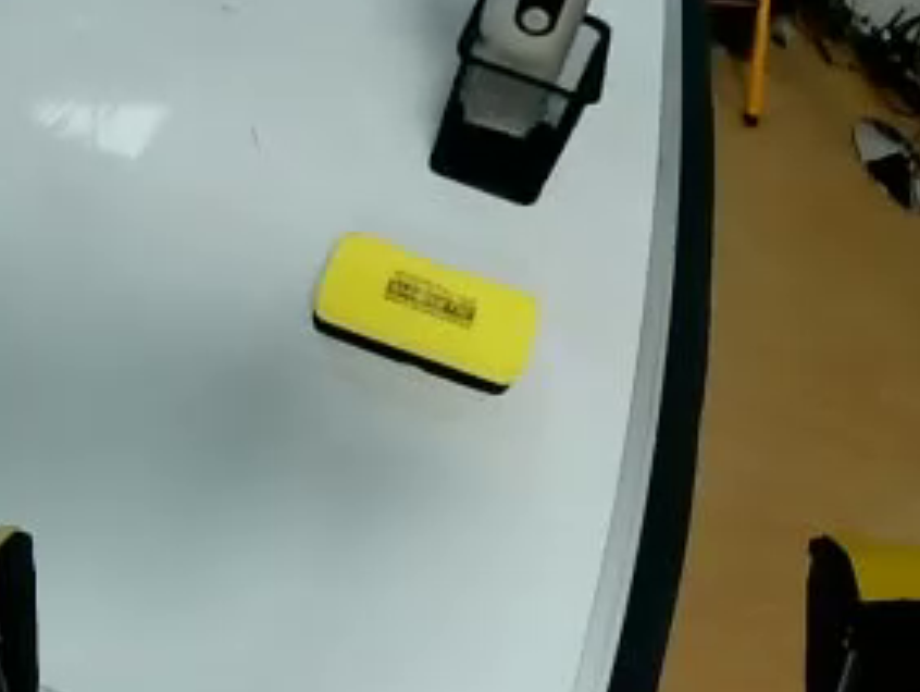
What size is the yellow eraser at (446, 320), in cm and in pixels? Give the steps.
True size ~ 10.9 cm
Endpoints: (325, 277), (531, 351)
Apparent size = sqrt((531 - 325)**2 + (351 - 277)**2) = 219 px
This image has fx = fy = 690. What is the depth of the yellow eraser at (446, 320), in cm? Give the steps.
Distance = focal length * true size / apparent size = 690 * 10.9 / 219 = 34.3 cm
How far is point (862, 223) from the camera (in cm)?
165.7
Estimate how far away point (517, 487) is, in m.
0.324
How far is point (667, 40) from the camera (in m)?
0.556
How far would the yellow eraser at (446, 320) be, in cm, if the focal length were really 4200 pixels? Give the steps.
Distance = focal length * true size / apparent size = 4200 * 10.9 / 219 = 209.0 cm
